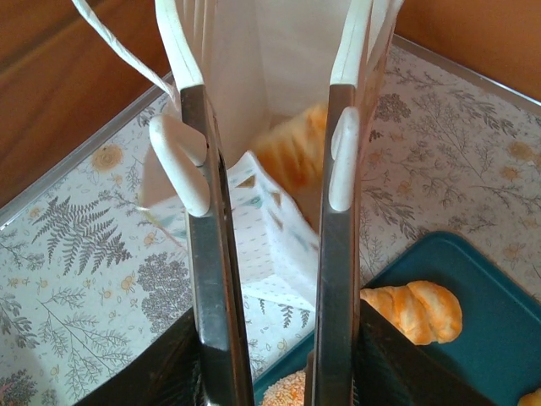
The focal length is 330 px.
<question>The round ridged bun @ (286,392): lateral and vertical shift needed to align the TCP?</question>
<answer>right: 1.1 cm; down: 21.3 cm</answer>
<question>The teal tray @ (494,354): lateral and vertical shift needed to align the TCP?</question>
<answer>right: 22.3 cm; down: 21.1 cm</answer>
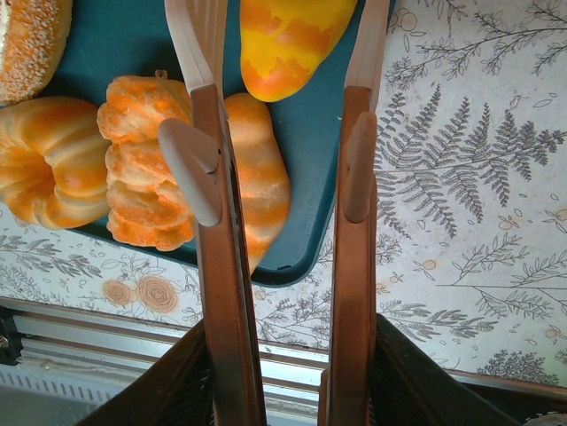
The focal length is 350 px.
<question>The bread @ (54,148): lateral and vertical shift needed to align the TCP?</question>
<answer>left: 14.2 cm; up: 1.5 cm</answer>
<question>The tray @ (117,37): lateral and vertical shift needed to align the TCP?</question>
<answer>left: 10.9 cm; up: 7.5 cm</answer>
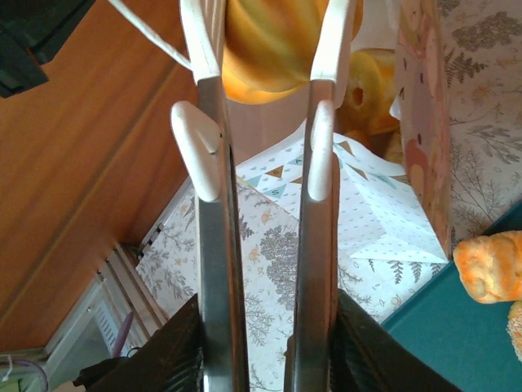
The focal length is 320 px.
<question>The teal tray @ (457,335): lateral and vertical shift needed to align the TCP?</question>
<answer>right: 18.8 cm; down: 18.4 cm</answer>
